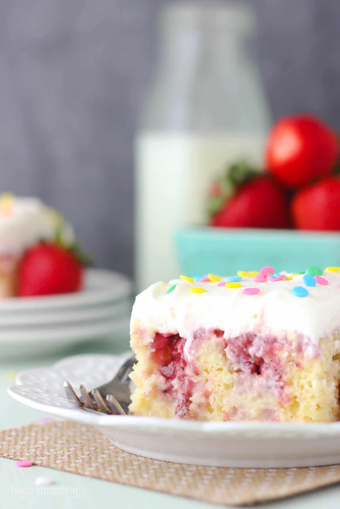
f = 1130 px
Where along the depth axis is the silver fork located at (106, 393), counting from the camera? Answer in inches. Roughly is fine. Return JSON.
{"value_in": 23}
